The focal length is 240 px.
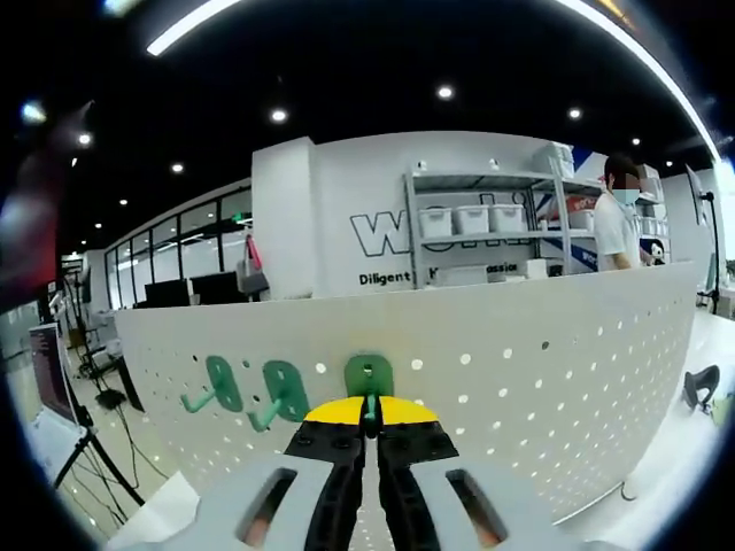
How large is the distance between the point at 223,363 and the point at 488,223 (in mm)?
2213

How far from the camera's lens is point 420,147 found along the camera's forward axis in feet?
7.796

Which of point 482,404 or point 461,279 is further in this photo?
point 461,279

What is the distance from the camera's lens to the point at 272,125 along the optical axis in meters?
2.240

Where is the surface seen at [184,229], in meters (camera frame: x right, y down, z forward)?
(-3.260, -0.962, 3.233)

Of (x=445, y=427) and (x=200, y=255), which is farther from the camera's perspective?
(x=200, y=255)

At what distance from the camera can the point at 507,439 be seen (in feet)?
0.395

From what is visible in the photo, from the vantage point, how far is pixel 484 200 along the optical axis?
7.710 feet

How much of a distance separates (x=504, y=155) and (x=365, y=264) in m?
2.126

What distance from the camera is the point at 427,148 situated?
2.369m

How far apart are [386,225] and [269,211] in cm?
125.9

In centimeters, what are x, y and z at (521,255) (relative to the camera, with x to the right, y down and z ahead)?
(169.6, -32.5, 235.6)

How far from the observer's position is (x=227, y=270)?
3195 millimetres

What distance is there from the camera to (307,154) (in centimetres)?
224.1

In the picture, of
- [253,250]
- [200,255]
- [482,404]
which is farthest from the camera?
[200,255]

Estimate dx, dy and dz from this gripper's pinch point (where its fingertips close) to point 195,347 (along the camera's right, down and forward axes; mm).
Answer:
(-137, -10, 9)

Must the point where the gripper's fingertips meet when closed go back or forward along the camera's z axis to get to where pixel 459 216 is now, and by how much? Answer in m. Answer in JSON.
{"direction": "forward", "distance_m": 1.754}

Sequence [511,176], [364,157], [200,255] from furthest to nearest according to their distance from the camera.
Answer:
1. [200,255]
2. [364,157]
3. [511,176]

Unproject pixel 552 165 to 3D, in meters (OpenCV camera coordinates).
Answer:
(1.783, -1.165, 1.679)

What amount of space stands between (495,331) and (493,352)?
1.2 cm

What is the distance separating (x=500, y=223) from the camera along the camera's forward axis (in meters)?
1.811

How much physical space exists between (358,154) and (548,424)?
283.1cm

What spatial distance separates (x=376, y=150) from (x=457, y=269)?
158.4cm

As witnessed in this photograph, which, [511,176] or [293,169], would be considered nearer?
[511,176]

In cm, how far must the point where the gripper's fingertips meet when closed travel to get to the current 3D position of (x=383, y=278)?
246.3

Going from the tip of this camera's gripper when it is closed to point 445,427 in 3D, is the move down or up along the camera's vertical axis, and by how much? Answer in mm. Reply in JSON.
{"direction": "down", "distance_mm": 31}

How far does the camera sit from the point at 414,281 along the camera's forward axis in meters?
2.551
